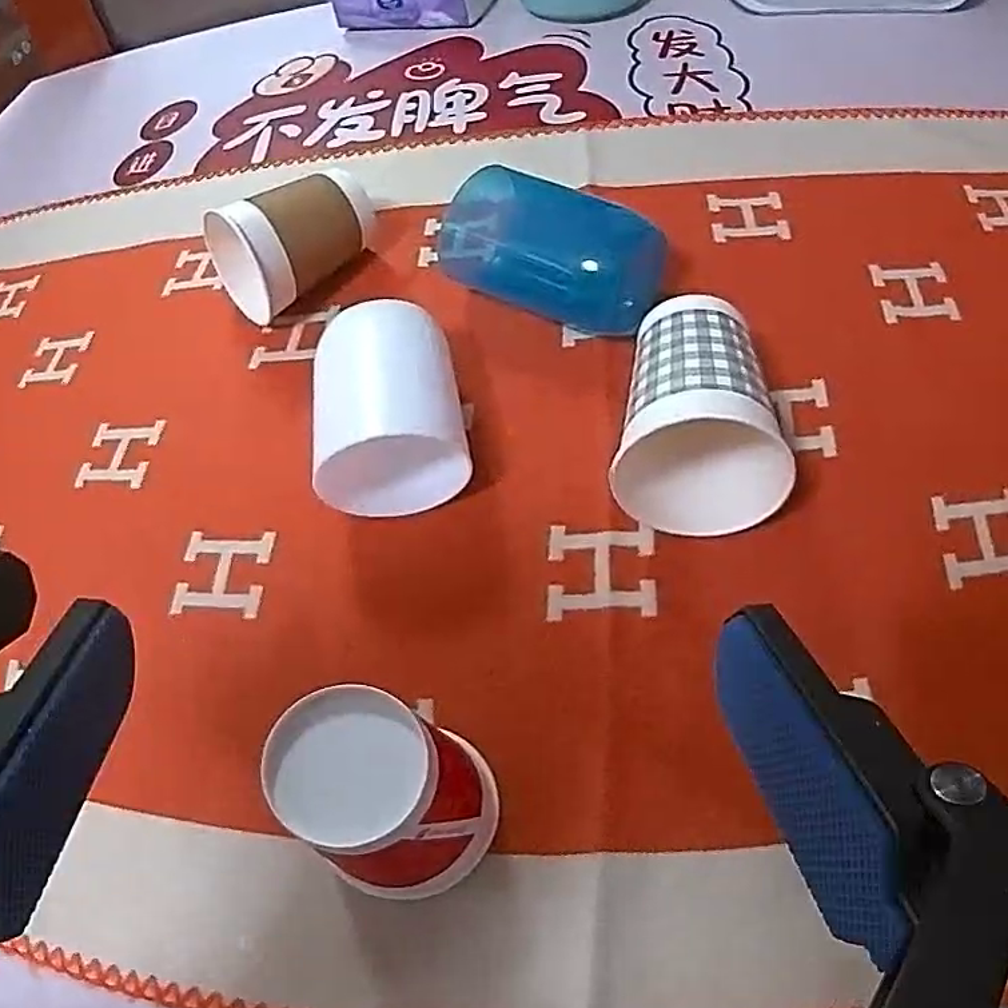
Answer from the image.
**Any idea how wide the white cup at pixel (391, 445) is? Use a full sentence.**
The true width of the white cup at pixel (391, 445) is 6.5 cm.

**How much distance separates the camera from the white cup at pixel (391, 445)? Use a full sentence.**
Along the camera's viewing axis, the white cup at pixel (391, 445) is 34.3 cm out.

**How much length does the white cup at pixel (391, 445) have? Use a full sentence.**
The true length of the white cup at pixel (391, 445), not its pixel size, is 10.2 cm.

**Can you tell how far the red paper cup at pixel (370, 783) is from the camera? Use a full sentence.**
The distance between the lens and the red paper cup at pixel (370, 783) is 23.0 cm.

